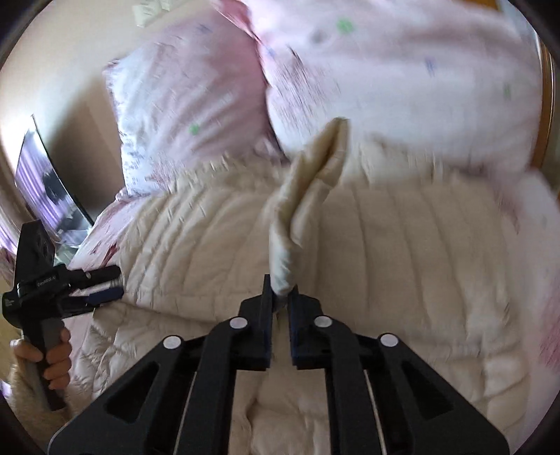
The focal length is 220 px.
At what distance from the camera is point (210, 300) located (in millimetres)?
193

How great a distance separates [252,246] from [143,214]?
204mm

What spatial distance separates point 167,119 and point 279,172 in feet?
0.801

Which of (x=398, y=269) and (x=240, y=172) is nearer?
(x=398, y=269)

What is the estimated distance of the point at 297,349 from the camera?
68 millimetres

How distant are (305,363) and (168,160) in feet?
1.368

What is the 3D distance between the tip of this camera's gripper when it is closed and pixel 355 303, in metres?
0.074

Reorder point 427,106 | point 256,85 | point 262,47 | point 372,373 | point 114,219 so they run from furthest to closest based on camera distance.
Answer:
point 114,219 → point 256,85 → point 262,47 → point 427,106 → point 372,373

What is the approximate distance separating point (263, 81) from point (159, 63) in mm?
215

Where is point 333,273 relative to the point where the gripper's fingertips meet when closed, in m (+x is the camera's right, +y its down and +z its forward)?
(0.047, 0.002, 0.059)

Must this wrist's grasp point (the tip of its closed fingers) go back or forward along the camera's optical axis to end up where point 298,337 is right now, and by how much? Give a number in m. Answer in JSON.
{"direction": "back", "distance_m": 0.057}

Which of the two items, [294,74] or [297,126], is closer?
[294,74]

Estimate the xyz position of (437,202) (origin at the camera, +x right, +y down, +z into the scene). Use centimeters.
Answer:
(18.7, -3.3, 20.5)

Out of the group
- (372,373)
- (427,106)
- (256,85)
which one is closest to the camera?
(372,373)

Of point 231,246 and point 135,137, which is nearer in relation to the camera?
point 231,246

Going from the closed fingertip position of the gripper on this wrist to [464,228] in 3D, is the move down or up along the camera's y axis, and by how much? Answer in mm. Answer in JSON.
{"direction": "up", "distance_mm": 38}

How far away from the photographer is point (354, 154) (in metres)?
0.274

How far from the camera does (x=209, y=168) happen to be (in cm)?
32.7

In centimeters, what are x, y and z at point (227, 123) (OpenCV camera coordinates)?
(-9.0, -18.5, 33.4)

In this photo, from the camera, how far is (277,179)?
0.324 metres

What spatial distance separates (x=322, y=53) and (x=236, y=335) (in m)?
0.317

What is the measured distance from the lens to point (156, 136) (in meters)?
0.350

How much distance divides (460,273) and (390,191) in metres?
0.140

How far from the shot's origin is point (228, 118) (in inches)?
13.04

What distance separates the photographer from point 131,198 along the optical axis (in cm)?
47.8

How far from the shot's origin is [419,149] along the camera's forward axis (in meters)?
0.248

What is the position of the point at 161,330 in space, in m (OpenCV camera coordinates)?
(-0.123, 0.104, 0.183)
